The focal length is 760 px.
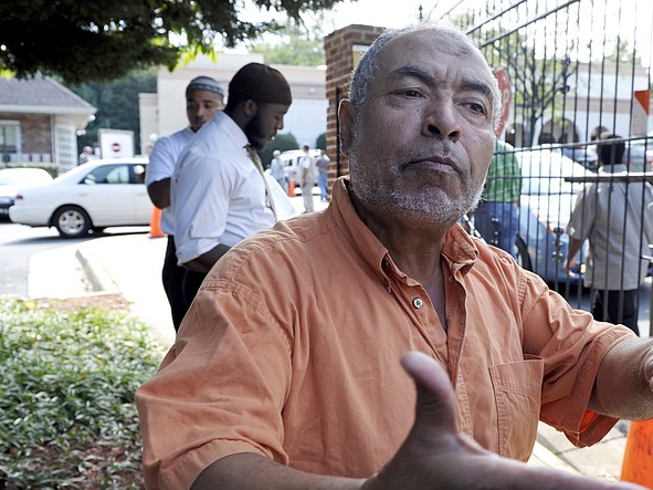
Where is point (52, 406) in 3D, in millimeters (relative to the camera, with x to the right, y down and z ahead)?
(-1606, 948, 4496)

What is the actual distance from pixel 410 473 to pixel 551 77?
5186mm

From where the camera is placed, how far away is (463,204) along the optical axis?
5.66 feet

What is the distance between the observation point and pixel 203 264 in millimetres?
3813

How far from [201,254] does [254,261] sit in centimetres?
230

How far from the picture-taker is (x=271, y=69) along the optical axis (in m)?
4.19

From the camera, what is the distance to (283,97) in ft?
14.0

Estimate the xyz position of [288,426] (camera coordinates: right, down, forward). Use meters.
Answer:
(-0.07, 0.34, 1.40)

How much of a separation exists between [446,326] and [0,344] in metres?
5.09

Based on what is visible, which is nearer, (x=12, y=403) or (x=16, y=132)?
(x=12, y=403)

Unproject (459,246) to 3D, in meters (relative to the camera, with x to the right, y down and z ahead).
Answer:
(0.32, 0.00, 1.81)

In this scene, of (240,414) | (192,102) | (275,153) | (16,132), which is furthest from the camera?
(16,132)

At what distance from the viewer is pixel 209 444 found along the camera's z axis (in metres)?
1.18

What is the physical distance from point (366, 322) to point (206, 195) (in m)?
2.41

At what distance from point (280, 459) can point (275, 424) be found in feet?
0.20

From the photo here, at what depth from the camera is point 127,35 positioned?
17.3 feet

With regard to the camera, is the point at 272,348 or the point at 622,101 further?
the point at 622,101

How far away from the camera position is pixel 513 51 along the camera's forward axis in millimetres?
5971

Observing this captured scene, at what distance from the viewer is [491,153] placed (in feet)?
5.94

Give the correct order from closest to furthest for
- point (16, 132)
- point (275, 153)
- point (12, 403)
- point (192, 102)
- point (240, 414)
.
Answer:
point (240, 414) < point (12, 403) < point (192, 102) < point (275, 153) < point (16, 132)

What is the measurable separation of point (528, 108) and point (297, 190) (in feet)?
58.1

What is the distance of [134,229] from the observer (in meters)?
17.1
